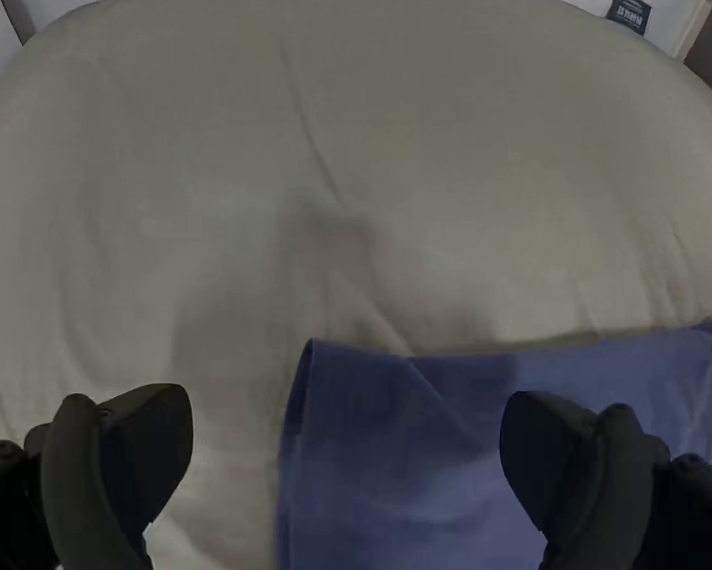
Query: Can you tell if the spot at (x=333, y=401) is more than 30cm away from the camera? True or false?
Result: false
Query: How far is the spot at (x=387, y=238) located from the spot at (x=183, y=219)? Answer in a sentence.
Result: The spot at (x=183, y=219) lies at a distance from the spot at (x=387, y=238) of about 11.4cm.
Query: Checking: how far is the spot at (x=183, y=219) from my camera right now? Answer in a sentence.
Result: The spot at (x=183, y=219) has a depth from the camera of 15.8cm.
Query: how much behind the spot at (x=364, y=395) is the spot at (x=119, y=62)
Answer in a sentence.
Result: The depth offset of the spot at (x=119, y=62) relative to the spot at (x=364, y=395) is 9.7cm.
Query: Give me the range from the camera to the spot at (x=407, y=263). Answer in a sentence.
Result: The range from the camera to the spot at (x=407, y=263) is 15.5cm.
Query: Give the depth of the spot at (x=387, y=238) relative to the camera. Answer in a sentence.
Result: The range from the camera to the spot at (x=387, y=238) is 16.0cm.
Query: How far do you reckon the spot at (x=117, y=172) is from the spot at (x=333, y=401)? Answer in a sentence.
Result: The Euclidean distance from the spot at (x=117, y=172) to the spot at (x=333, y=401) measures 20.4cm.
